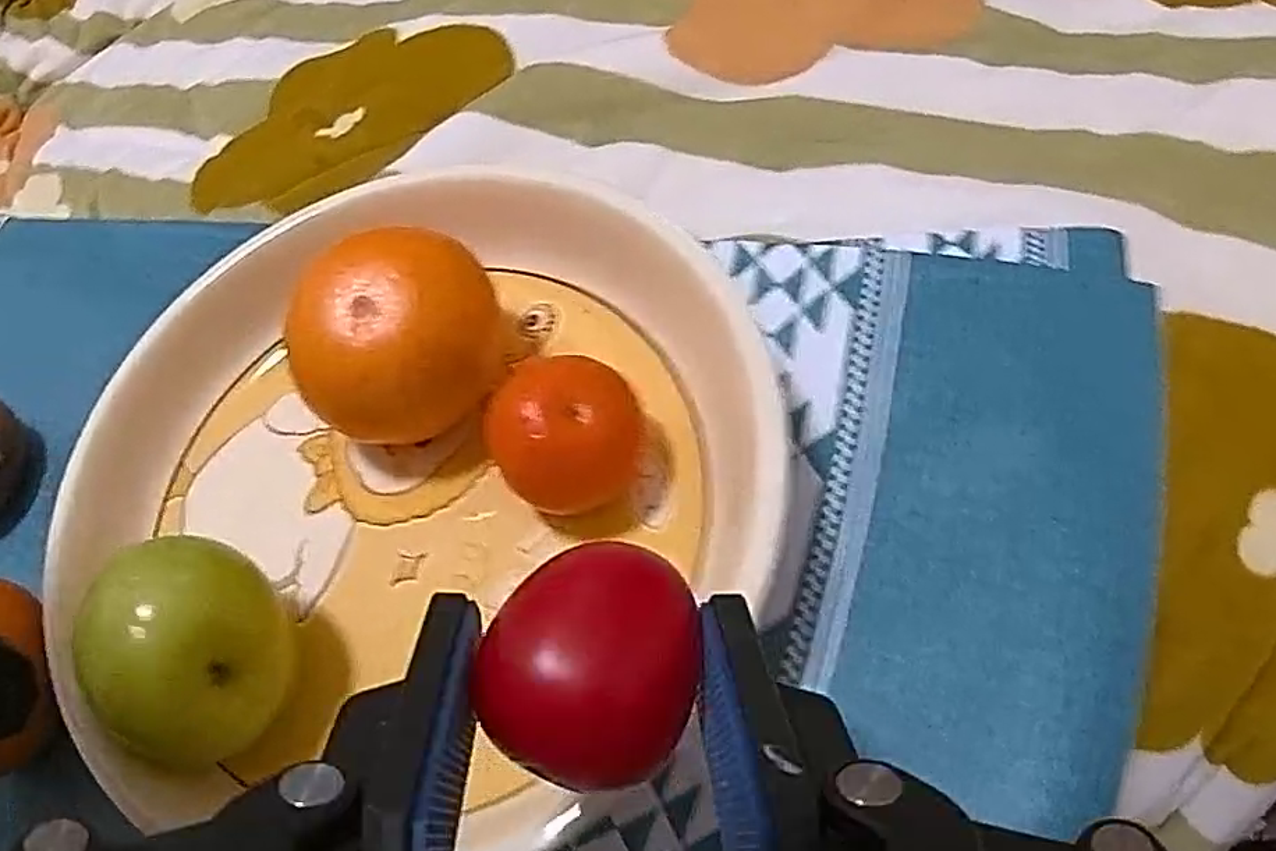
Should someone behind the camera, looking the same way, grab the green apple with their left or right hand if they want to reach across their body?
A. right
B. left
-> A.
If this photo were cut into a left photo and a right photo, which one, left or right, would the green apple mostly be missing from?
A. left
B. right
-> B.
